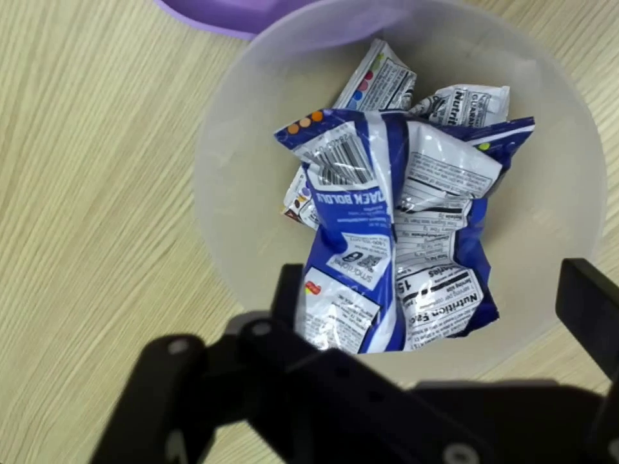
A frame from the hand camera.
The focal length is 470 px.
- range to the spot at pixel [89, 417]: 50.6 cm.
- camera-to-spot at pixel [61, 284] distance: 43.8 cm.
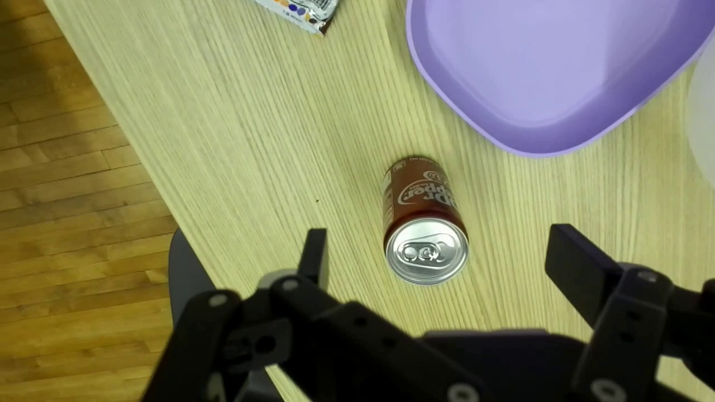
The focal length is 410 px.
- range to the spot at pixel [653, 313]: 9.0 cm.
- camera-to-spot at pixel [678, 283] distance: 39.7 cm.
